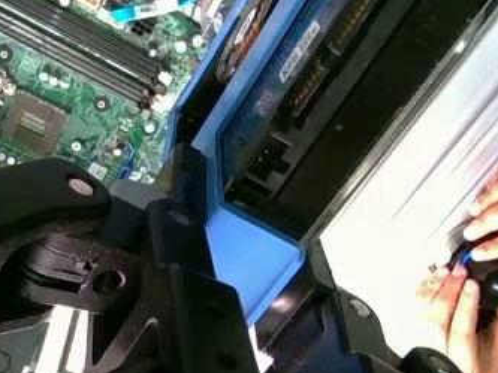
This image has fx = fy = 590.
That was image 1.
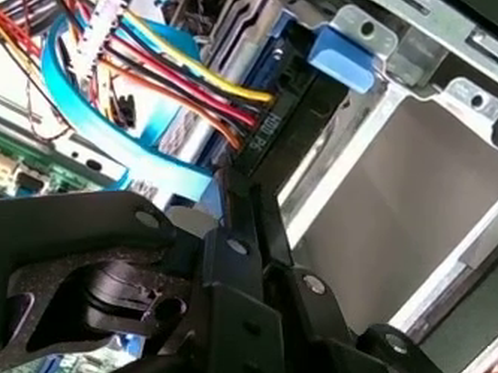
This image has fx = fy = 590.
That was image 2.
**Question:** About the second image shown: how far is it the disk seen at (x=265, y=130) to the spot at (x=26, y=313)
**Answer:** 3.4 inches.

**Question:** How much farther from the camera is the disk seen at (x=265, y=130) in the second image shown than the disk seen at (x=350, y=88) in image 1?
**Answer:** 1.1 inches.

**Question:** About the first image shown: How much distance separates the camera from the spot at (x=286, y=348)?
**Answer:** 5.1 inches.

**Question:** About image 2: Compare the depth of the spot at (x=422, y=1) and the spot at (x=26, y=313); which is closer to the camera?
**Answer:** The spot at (x=26, y=313).

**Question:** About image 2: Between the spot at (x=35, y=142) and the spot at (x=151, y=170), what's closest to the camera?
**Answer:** The spot at (x=151, y=170).

